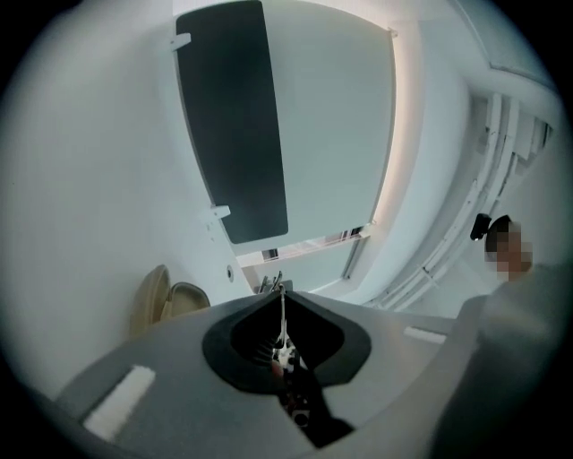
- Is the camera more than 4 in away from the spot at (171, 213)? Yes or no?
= yes
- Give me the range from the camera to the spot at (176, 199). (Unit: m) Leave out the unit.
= 0.239
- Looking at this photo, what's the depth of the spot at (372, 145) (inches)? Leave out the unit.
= 23.5
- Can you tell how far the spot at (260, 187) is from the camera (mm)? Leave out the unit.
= 419
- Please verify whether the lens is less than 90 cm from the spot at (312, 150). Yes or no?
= yes
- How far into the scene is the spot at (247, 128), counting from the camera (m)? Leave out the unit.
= 0.311
